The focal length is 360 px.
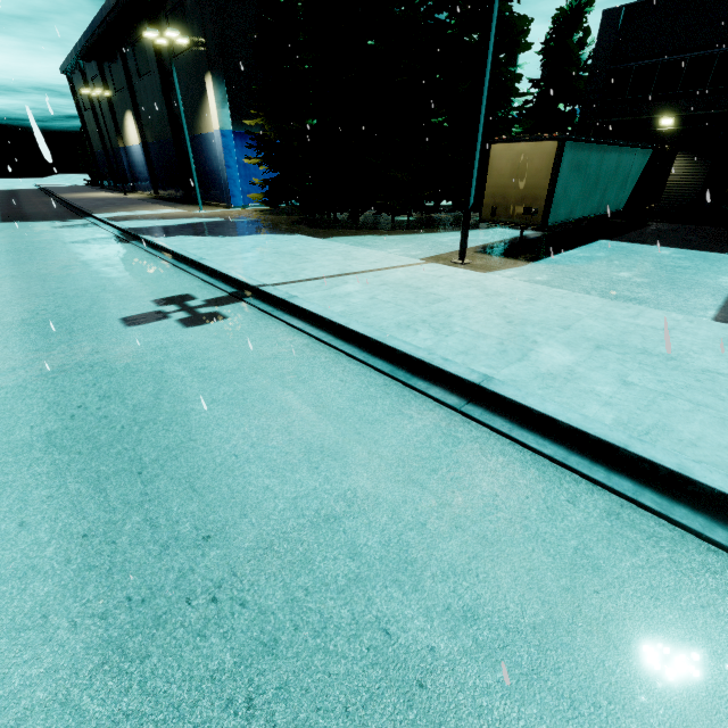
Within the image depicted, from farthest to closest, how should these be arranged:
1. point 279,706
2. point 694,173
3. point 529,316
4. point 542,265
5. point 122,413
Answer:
point 694,173
point 542,265
point 529,316
point 122,413
point 279,706

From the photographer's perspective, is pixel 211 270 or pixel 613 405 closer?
pixel 613 405

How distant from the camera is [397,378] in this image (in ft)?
18.0

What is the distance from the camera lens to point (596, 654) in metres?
2.42

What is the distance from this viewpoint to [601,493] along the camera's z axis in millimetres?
3621

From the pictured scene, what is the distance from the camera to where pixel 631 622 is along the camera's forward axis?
2.59 meters

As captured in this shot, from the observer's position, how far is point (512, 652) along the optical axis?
243 cm

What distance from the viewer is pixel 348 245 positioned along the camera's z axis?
549 inches

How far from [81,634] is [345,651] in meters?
1.85

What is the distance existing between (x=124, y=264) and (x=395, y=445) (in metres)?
12.5

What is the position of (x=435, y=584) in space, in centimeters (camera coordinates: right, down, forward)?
(55, 171, 283)

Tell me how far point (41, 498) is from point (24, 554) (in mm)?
666

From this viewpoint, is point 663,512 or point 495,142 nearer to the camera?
point 663,512

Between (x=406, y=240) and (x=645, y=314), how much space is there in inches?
401

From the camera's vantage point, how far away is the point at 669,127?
1914 centimetres

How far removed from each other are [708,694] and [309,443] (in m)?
3.61

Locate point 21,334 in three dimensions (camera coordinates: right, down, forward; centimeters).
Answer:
(-672, -57, 713)

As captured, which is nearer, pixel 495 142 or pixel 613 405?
pixel 613 405

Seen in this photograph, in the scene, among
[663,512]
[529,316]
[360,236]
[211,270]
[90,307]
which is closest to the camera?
[663,512]

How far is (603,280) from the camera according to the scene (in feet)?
33.1

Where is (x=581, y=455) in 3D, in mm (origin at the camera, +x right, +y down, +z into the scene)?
(2389, 1004, 3992)

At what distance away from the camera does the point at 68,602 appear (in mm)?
2723

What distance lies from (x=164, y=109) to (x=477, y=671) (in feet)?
139
